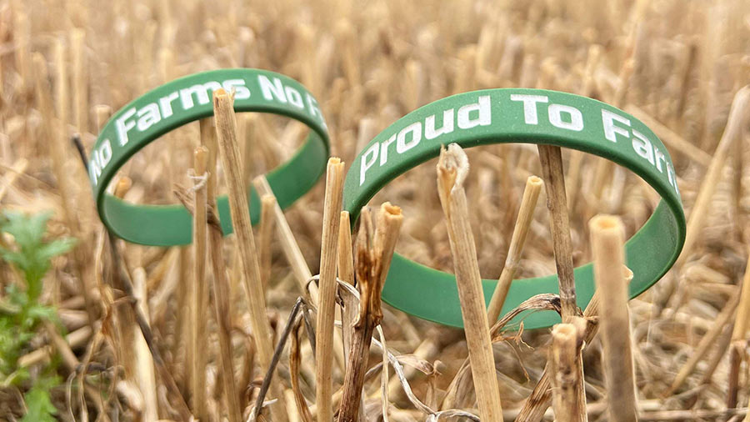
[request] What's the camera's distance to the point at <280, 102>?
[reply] The distance from the camera to the point at <280, 102> is 246 millimetres.
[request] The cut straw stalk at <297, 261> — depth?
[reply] The cut straw stalk at <297, 261> sits 233 millimetres from the camera.
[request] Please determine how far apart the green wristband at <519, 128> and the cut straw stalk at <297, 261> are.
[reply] The vector from the green wristband at <519, 128> to the cut straw stalk at <297, 261> has a length of 67 millimetres.
